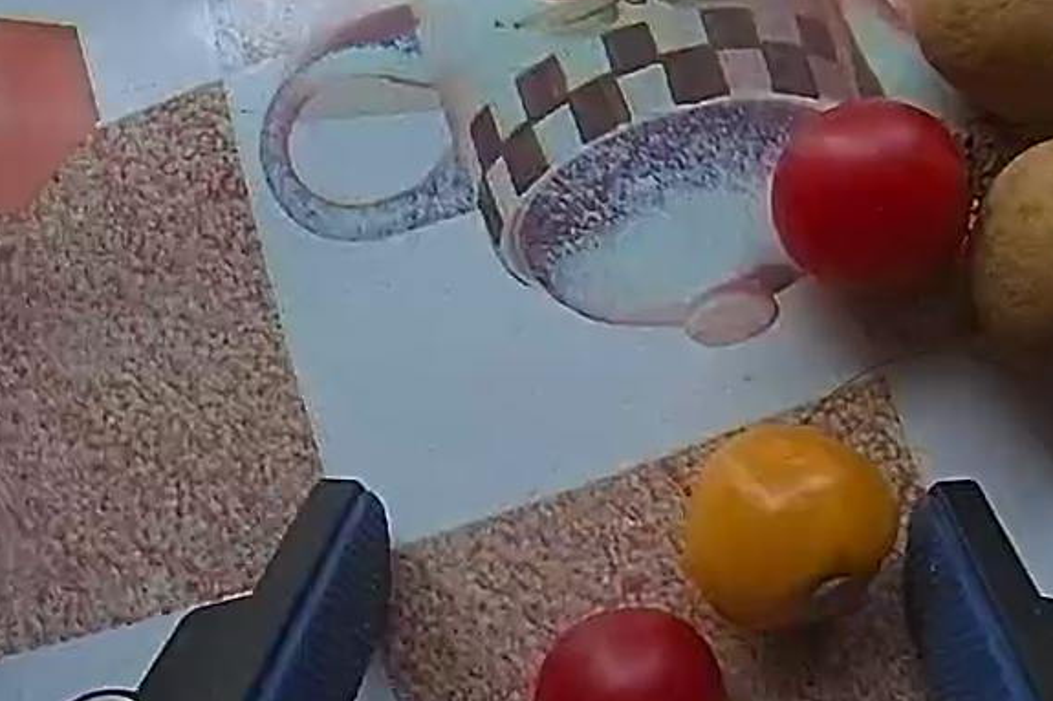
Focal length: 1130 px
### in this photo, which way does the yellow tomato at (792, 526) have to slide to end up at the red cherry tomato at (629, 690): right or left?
left

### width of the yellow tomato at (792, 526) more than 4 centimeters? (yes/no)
no

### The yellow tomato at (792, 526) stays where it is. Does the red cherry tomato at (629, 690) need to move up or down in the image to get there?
up

